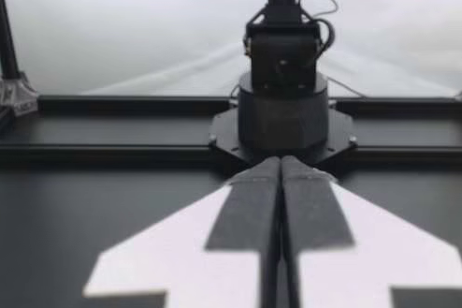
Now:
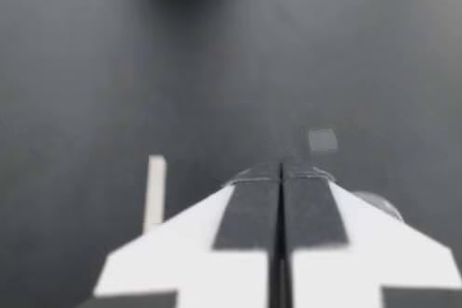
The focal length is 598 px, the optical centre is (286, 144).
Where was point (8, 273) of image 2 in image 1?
out of view
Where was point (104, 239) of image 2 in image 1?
out of view
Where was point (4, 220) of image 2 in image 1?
out of view
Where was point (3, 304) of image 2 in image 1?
out of view
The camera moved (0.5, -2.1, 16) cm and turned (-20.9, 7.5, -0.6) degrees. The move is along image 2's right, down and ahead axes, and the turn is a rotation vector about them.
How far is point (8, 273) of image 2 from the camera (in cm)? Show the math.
Match in image 1: out of view, so can't triangulate
Depth by eye ≈ 30.9 cm
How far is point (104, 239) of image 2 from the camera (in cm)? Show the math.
Match in image 1: out of view, so can't triangulate
Depth by eye ≈ 32.7 cm
